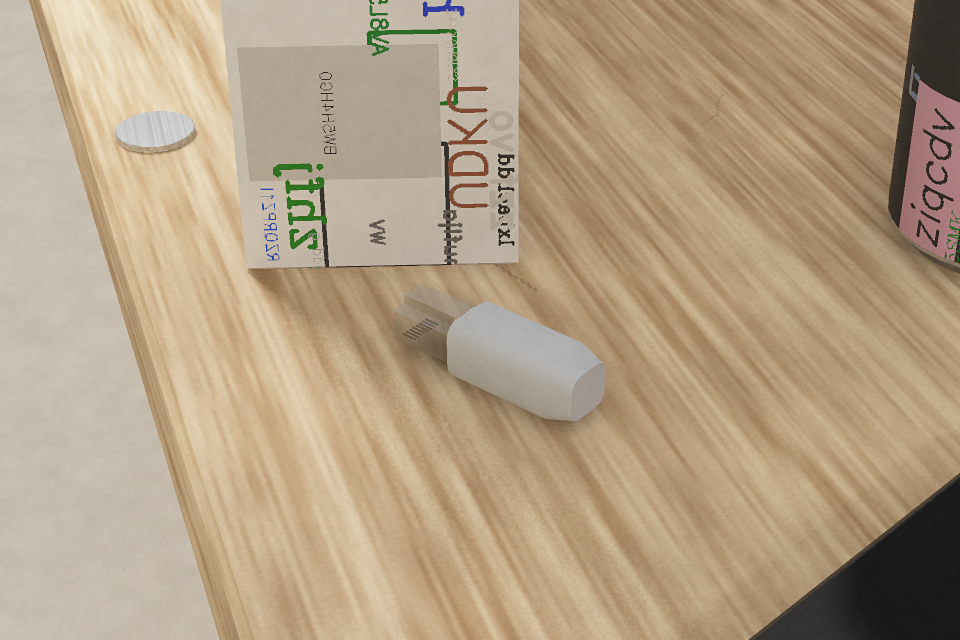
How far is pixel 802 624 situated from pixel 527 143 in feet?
0.612

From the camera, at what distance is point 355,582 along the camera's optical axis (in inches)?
11.76

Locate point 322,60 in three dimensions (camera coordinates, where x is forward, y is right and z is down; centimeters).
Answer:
(35.8, -3.2, -5.3)

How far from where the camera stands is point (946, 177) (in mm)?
368

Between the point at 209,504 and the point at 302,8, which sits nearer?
the point at 209,504

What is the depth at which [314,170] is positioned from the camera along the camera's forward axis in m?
0.371

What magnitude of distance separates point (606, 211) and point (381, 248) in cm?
5.7

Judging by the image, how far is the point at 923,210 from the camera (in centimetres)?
37.7

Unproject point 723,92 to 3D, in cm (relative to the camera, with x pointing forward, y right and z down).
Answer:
(45.7, 6.4, -5.9)

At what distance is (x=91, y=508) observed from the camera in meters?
1.597

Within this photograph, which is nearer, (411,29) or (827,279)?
(411,29)

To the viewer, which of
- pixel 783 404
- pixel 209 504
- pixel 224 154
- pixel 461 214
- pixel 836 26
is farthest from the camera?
pixel 836 26

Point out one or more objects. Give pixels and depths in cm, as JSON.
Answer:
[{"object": "plug", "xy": [503, 353], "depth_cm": 33.5}]

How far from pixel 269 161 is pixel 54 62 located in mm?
161

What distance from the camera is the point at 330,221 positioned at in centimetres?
37.8

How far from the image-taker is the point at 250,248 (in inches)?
15.01

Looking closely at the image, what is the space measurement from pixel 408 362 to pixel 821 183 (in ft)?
0.396

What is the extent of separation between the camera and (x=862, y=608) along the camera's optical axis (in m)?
0.280
